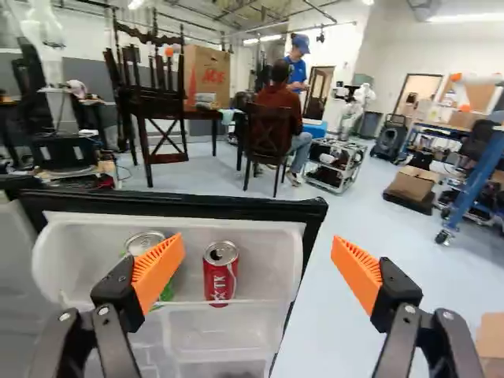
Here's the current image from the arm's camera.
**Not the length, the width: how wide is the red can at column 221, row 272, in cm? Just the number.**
4.9

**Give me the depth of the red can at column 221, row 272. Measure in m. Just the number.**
0.276

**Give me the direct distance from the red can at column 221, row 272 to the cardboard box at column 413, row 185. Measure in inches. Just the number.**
108.0

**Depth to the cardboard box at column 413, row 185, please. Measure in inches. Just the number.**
88.1

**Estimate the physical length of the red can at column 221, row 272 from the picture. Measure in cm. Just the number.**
9.3

